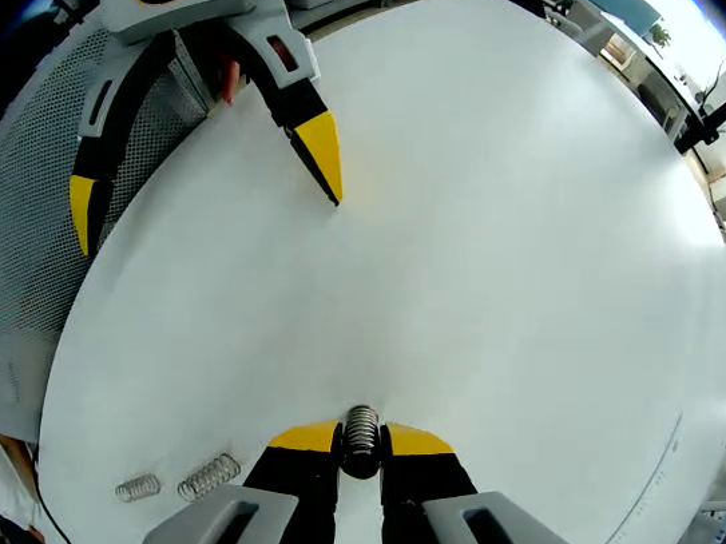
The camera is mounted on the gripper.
[request] Out of pixel (524, 417) and pixel (416, 146), which one is the farther away? Use a full sentence.
[reply] Between pixel (524, 417) and pixel (416, 146), the object deeper in the scene is pixel (416, 146).
[request] Check: pixel (244, 447) nearer than 22 cm to camera?
[reply] yep
[request] depth from camera for pixel (248, 238)
A rough figure will do. Use a full sentence.
[reply] The distance between the lens and pixel (248, 238) is 16 cm.
[request] Find the distance between pixel (416, 146) and pixel (219, 377). A rough figure will do. Use a full sentence.
[reply] The direct distance between pixel (416, 146) and pixel (219, 377) works out to 19 cm.
[request] What distance is pixel (472, 166) from the camera at? A rough figure will do. Use a full sentence.
[reply] The distance between the lens and pixel (472, 166) is 18 cm.
[request] Please determine how far apart pixel (526, 267) and pixel (472, 166) are. A rough figure will do. Use a full sentence.
[reply] The estimated distance from pixel (472, 166) to pixel (526, 267) is 8 cm.
[request] Give me the direct distance from pixel (524, 417) to pixel (244, 447). A rough figure will do. Use a full sentence.
[reply] The 3D distance between pixel (524, 417) and pixel (244, 447) comes to 17 cm.
